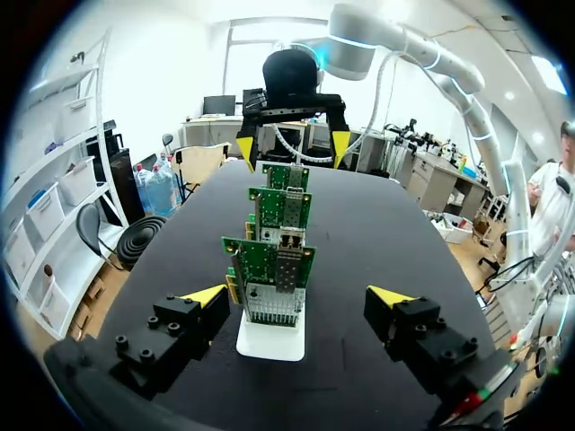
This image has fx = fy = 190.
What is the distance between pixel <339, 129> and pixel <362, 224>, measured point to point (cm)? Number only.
27.8
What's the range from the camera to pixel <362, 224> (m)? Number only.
0.420
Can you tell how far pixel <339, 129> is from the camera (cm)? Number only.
18.8
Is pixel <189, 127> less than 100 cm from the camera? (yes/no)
no
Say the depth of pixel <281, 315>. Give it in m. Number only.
0.168
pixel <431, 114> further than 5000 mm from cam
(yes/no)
no
